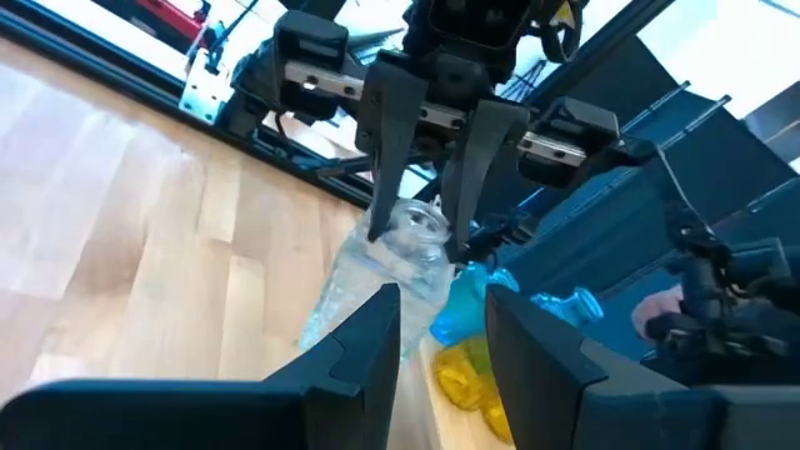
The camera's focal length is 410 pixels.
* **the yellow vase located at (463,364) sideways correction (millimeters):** right by 46
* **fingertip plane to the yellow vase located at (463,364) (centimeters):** 22.6
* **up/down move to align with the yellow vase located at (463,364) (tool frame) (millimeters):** down by 200
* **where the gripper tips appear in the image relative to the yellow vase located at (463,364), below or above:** above
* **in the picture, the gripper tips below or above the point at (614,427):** above
